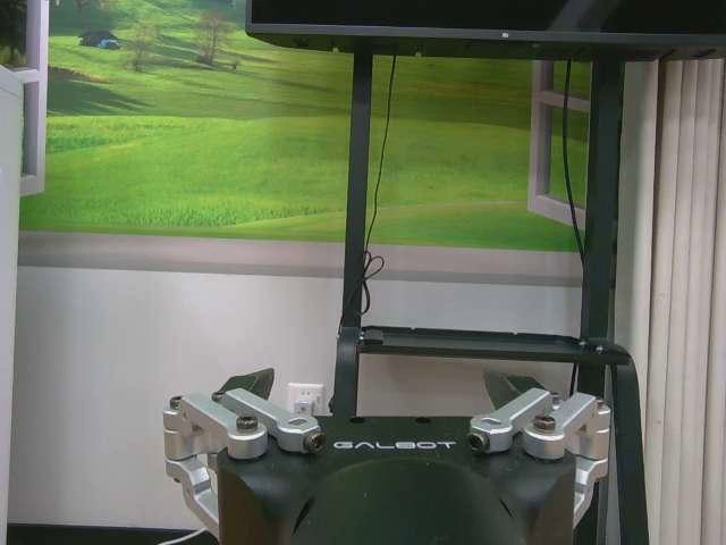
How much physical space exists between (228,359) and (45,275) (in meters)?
0.49

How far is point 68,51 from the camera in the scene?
41.45 inches

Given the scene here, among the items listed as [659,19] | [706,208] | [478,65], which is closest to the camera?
[659,19]

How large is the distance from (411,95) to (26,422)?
122.5 centimetres

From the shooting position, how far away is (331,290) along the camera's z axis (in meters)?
1.07

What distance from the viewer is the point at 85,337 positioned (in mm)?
1069

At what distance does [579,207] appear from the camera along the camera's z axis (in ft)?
3.50

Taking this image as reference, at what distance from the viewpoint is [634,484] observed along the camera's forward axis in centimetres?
77.5

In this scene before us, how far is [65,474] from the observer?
1078 millimetres

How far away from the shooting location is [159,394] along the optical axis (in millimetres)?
1073

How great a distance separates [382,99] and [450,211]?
0.32 m

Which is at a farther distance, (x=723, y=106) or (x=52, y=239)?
(x=52, y=239)

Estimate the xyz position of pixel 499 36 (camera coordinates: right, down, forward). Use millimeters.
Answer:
(262, -440, 808)

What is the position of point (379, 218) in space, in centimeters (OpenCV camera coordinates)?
(5.4, -13.9, 106.7)

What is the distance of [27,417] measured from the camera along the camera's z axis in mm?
1074

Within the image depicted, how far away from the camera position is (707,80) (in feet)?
3.04

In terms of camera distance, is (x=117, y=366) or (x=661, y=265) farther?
(x=117, y=366)

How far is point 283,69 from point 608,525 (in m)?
1.28

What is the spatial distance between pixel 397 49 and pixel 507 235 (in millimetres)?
492

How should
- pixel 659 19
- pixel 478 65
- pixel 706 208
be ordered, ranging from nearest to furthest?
pixel 659 19 → pixel 706 208 → pixel 478 65

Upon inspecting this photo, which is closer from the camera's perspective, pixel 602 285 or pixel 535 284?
pixel 602 285

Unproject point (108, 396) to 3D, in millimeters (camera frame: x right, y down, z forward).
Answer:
(-605, 293, 1073)

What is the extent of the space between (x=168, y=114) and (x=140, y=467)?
860mm
